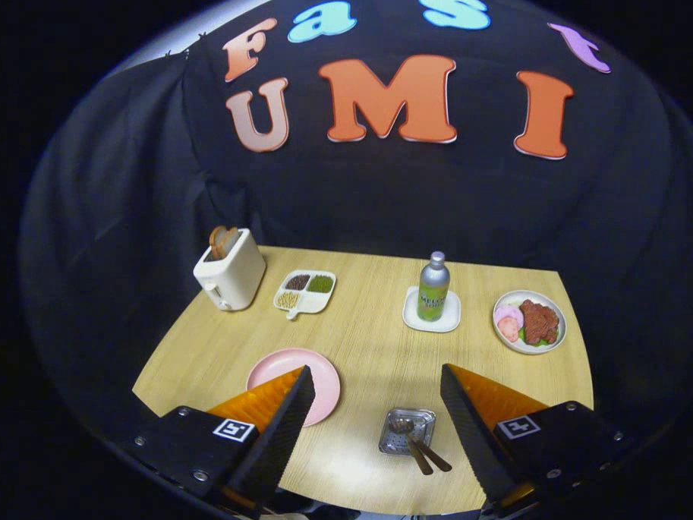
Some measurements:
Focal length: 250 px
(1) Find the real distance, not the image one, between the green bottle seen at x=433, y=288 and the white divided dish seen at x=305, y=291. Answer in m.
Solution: 0.344 m
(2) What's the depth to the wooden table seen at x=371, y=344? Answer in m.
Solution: 0.501 m
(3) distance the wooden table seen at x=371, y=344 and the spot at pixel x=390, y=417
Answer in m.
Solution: 0.196 m
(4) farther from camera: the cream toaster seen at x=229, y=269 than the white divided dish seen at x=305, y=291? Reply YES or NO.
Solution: NO
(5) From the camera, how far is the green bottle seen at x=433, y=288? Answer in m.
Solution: 0.446 m
